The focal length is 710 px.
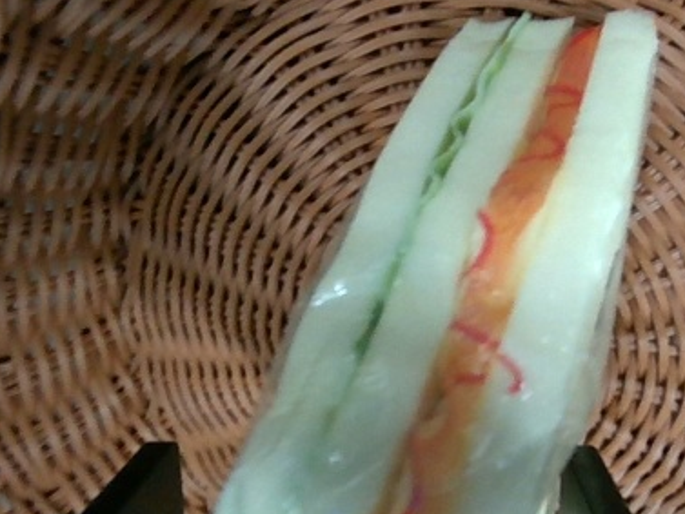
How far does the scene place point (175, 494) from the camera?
14.7 centimetres

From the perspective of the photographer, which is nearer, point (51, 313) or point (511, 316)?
point (511, 316)

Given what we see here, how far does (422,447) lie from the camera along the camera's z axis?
0.399ft

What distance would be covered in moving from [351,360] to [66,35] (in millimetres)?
114

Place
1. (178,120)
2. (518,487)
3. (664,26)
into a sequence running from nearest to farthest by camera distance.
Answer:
(518,487) → (664,26) → (178,120)

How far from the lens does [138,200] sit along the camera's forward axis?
0.733 feet

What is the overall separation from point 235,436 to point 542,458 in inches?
5.31

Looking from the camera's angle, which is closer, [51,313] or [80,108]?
[80,108]

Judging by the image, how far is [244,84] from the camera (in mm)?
201

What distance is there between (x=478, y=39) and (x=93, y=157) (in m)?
0.115

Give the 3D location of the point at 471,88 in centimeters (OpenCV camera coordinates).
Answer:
(2.8, -3.7, 15.2)

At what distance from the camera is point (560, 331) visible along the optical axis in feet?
0.400

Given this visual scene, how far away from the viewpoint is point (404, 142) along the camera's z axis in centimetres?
15.0

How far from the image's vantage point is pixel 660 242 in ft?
0.581

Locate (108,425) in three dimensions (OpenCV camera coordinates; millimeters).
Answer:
(-74, 54, 236)

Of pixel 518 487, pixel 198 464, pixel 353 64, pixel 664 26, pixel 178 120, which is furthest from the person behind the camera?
pixel 198 464

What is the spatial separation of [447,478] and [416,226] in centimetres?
4.7

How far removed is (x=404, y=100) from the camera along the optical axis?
18.9 cm

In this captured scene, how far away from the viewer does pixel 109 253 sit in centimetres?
22.8

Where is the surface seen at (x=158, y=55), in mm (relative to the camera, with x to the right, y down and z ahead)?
(-49, -55, 197)

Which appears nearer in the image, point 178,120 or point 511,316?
point 511,316

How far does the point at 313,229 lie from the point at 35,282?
0.272ft

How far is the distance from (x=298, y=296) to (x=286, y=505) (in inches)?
3.72
